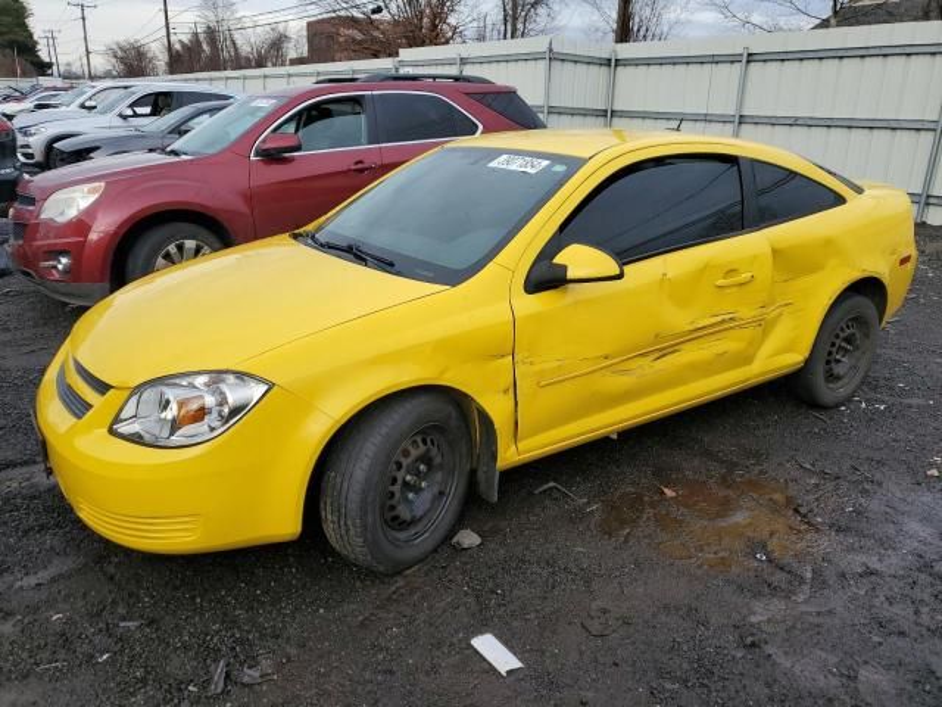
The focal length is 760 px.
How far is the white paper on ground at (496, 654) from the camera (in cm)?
255.1
